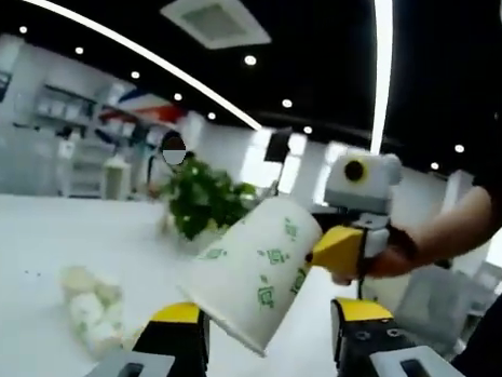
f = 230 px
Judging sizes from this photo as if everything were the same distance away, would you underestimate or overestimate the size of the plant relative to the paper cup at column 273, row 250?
Underestimate.

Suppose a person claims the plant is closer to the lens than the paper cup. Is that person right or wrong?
Wrong.

